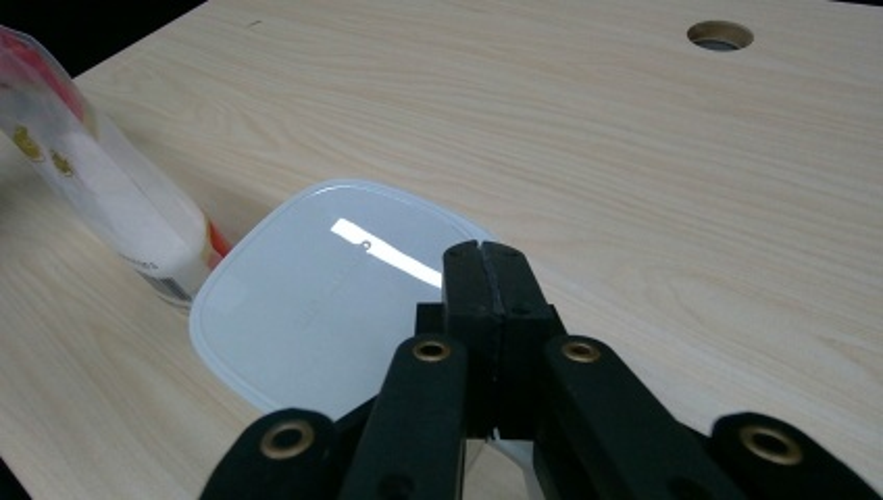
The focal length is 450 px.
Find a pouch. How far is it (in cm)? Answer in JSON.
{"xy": [103, 196], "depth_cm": 17.8}
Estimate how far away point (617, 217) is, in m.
0.274
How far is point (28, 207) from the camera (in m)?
0.347
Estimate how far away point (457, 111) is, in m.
0.354
